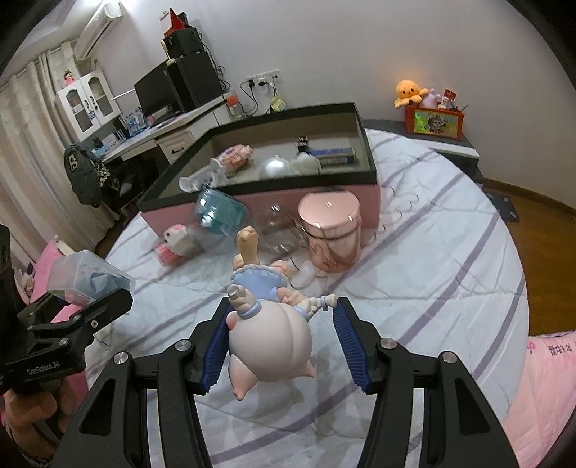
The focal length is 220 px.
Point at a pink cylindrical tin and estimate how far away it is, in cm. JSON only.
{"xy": [331, 215], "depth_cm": 14.8}
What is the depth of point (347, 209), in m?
0.147
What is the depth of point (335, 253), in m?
0.160
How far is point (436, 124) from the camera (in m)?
0.804
